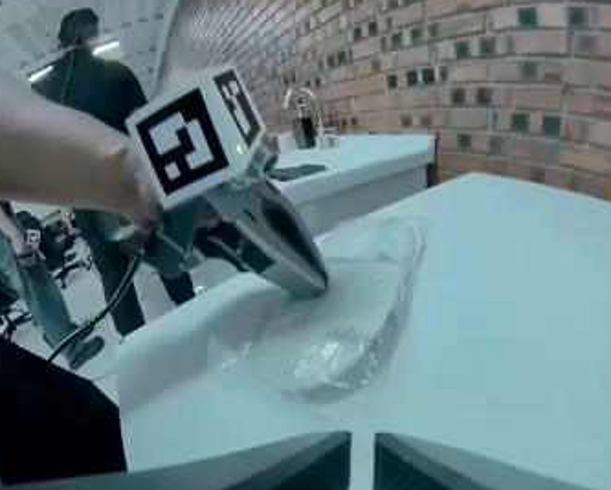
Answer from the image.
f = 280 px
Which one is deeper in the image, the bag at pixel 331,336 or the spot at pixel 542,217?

The spot at pixel 542,217.

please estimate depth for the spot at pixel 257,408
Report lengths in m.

0.187 m.

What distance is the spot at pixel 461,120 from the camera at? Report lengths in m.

0.658 m.

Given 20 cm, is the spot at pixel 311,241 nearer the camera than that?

No.

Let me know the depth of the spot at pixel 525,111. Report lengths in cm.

49.9 cm.

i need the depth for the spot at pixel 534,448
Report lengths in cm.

10.0 cm.

